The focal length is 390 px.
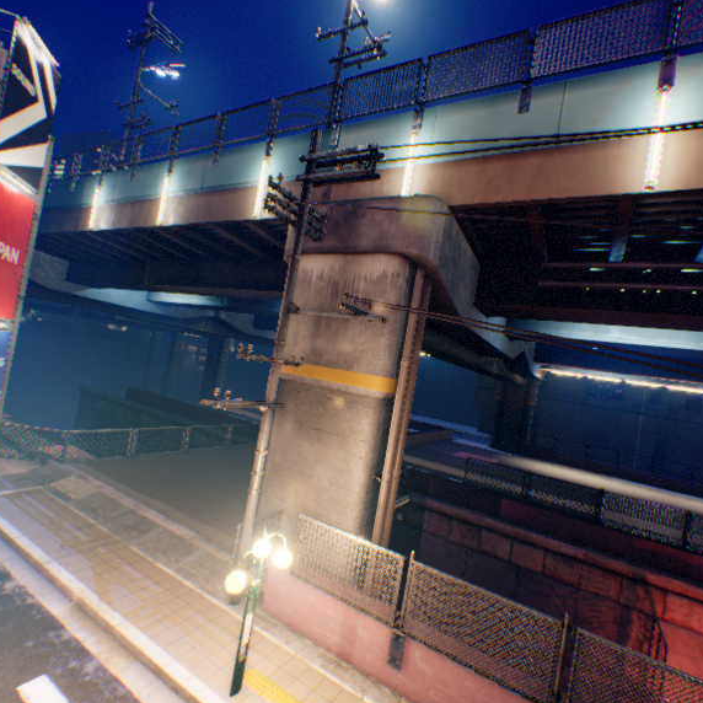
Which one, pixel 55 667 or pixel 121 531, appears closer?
pixel 55 667

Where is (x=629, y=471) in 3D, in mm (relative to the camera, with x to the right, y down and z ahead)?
(22444, 9680, 31205)

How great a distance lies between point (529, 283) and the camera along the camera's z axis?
11452mm

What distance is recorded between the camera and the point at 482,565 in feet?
51.1

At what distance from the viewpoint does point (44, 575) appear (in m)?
8.20

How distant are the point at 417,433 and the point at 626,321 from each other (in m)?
21.1

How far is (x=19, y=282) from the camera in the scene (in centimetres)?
1407

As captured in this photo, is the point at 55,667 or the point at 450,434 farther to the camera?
the point at 450,434

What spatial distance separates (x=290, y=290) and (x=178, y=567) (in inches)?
267

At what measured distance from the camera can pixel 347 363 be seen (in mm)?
9310

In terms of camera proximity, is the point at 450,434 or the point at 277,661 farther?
the point at 450,434

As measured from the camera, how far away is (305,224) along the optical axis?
27.4ft

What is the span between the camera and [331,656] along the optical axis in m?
6.86

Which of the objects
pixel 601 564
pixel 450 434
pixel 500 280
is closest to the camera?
pixel 500 280

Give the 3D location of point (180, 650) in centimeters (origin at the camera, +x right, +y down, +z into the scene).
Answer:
(-288, 503, 652)

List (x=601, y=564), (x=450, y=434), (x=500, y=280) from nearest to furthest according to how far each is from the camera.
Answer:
(x=500, y=280) → (x=601, y=564) → (x=450, y=434)

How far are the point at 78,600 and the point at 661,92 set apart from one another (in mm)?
14595

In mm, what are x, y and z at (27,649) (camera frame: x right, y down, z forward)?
(-5247, 4832, 6314)

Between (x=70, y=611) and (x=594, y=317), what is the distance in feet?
46.8

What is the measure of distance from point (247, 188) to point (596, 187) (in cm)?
992

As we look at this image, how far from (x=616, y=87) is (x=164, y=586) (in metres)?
13.7

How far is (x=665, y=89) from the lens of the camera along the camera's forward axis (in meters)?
7.31

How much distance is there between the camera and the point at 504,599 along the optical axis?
5521mm
